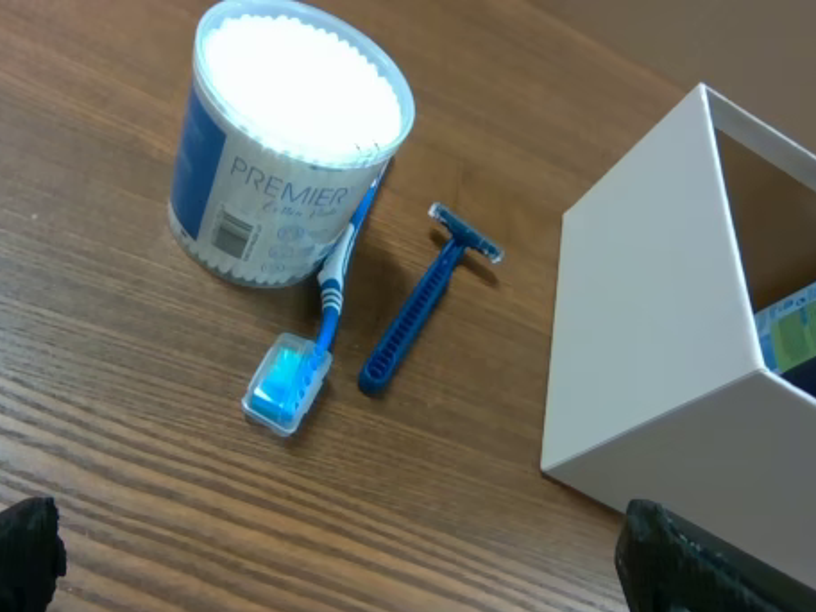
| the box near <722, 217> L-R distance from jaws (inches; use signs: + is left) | -6 |
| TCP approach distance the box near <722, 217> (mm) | 144 |
